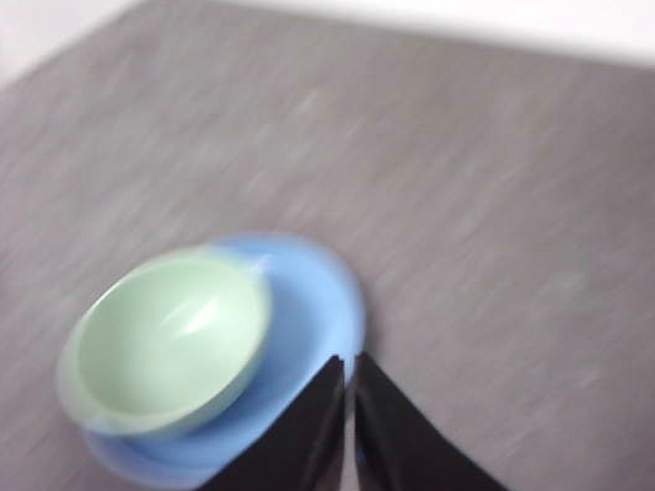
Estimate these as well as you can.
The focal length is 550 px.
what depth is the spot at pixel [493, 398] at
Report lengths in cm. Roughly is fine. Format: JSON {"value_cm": 38}
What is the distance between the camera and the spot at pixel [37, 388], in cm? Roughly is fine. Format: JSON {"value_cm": 44}
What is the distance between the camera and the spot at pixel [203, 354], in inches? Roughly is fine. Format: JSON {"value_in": 17}
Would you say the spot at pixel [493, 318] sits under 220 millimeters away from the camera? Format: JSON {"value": false}
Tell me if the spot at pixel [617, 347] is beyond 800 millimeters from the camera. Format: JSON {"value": false}
